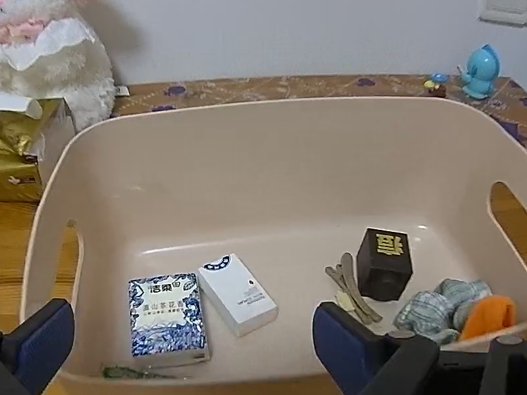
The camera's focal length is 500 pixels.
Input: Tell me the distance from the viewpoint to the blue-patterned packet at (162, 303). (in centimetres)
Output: 31.7 cm
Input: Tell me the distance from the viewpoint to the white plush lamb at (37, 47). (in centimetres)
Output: 45.8 cm
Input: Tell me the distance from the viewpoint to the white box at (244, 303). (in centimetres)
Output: 32.4 cm
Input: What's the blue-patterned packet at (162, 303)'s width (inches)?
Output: 1.8 in
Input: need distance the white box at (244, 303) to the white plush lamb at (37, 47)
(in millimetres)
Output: 318 mm
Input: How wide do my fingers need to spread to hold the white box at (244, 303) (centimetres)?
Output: 3.4 cm
